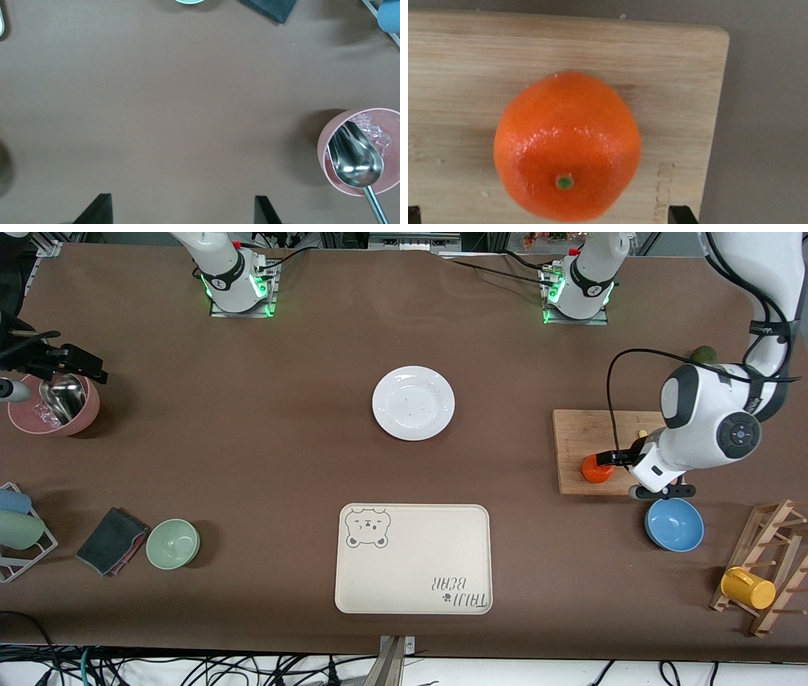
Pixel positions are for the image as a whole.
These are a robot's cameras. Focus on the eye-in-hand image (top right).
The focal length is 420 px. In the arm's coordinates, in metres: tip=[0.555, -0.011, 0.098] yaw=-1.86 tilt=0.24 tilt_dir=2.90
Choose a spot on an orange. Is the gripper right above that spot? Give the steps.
Orange: pixel (566, 145)
Going straight down, the gripper lands at: (548, 173)
Offset right in the picture ≈ 0.009 m
Offset up in the picture ≈ 0.013 m
Picture right, in the arm's axes = (cos(yaw), sin(yaw)) = (cos(-1.86), sin(-1.86)) = (-0.285, -0.958)
Picture up, in the arm's axes = (-sin(yaw), cos(yaw)) = (0.958, -0.285)
Move = offset right × picture right + offset up × picture up = 0.009 × (-0.285, -0.958) + 0.013 × (0.958, -0.285) = (0.010, -0.012) m
Goal = tip + move = (0.555, -0.011) + (0.010, -0.012) = (0.565, -0.023) m
Distance to move = √(0.010² + (-0.012)²) = 0.016 m
Lined up (within 0.02 m)? 0.016 < 0.02, so yes
